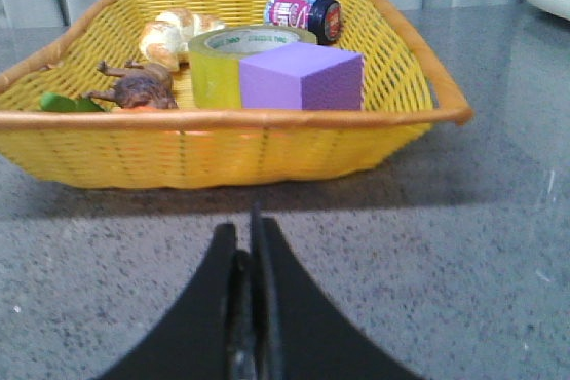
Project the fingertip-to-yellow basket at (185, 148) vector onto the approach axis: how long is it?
Roughly 16.0 centimeters.
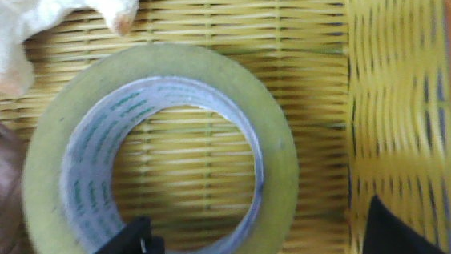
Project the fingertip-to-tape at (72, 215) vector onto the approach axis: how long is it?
Roughly 4.0 centimeters.
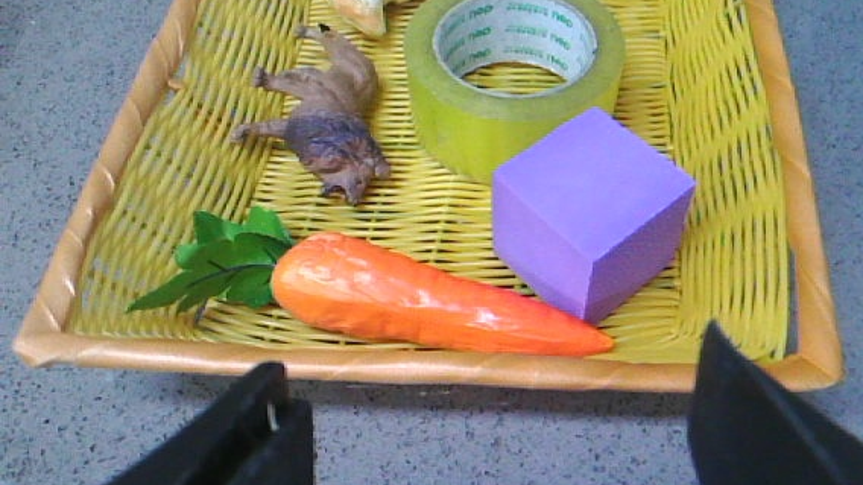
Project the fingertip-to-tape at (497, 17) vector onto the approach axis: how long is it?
Roughly 32.0 centimeters.
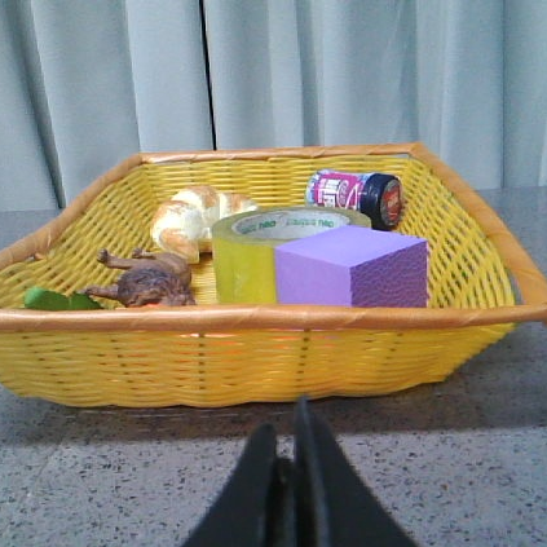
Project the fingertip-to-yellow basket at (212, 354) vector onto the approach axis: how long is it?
Roughly 15.8 centimeters.
